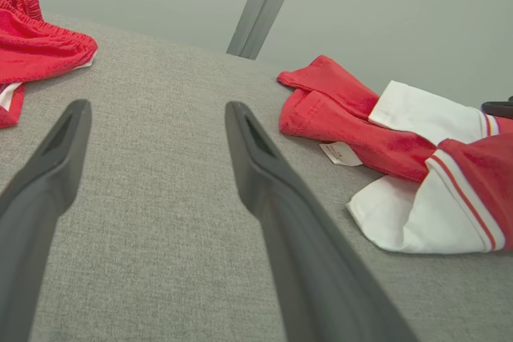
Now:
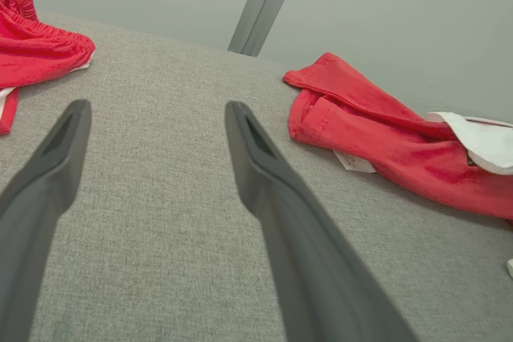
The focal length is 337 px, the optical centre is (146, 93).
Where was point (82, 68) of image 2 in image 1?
[85, 66]
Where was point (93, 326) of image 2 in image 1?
[94, 299]
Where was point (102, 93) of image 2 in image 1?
[103, 90]
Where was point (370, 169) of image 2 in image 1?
[356, 162]
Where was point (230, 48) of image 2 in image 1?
[229, 50]
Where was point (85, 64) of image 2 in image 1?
[88, 62]
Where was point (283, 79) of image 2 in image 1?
[277, 80]
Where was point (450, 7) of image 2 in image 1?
[444, 13]
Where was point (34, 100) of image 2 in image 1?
[39, 95]
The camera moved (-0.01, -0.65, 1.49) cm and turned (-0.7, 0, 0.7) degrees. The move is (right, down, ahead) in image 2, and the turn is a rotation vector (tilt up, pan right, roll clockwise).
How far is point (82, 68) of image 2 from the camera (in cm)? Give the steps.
Match in image 1: (85, 66)
Lens distortion: small
Without the rotation = (85, 66) rotated by (0.7, 0, -0.7) degrees = (85, 63)
Parallax in y = 63 − 68 = -5 px, too small to triangulate
Estimated depth ≈ 32.0 cm
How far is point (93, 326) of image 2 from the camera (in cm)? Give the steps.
Match in image 1: (94, 299)
Lens distortion: small
Without the rotation = (94, 299) rotated by (0.7, 0, -0.7) degrees = (97, 294)
Parallax in y = 294 − 326 = -32 px
Pixels from centre = 294 − 93 = 201 px
Depth = (focal length × move down − pixels from centre × move ahead) ÷ parallax = (337 × (-0.65) − 201 × 1.49) ÷ (-32) = (-219.05 − 299.49) ÷ (-32) = -518.54 ÷ (-32) = 16.2 cm
